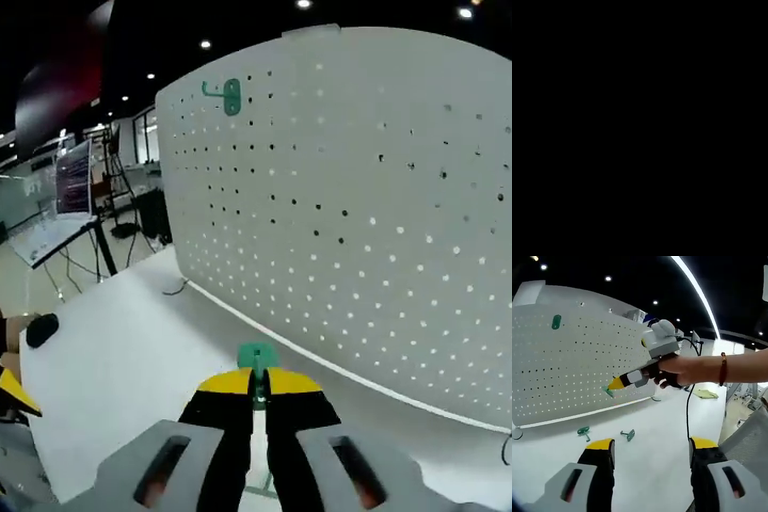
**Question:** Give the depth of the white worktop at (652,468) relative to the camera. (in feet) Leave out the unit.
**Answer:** 0.7

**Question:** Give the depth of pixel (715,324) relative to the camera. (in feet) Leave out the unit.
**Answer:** 9.3

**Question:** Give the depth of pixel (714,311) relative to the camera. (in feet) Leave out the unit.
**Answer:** 8.2

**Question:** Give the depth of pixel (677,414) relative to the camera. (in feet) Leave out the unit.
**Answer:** 1.6

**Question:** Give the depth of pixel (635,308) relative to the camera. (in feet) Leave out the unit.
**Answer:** 10.0

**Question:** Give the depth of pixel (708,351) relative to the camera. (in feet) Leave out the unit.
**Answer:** 15.2

